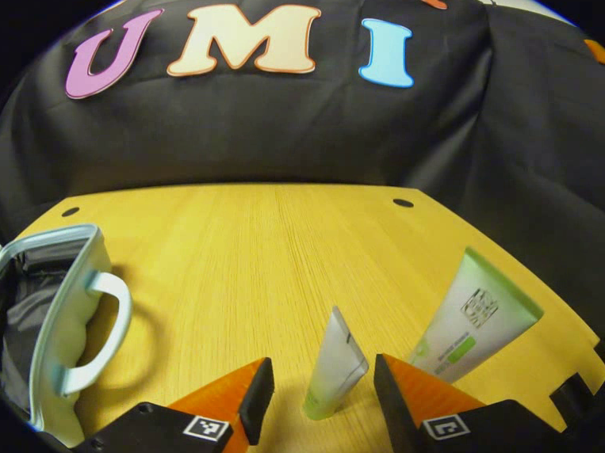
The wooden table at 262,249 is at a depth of 14.2 in.
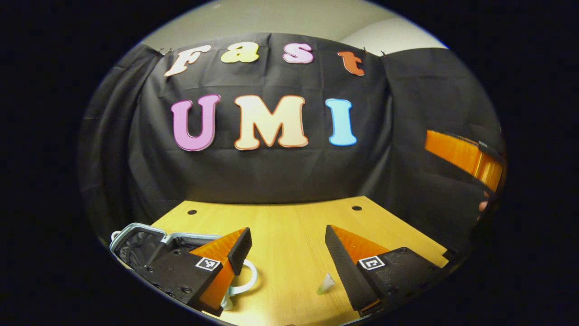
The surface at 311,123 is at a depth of 26.0 in.
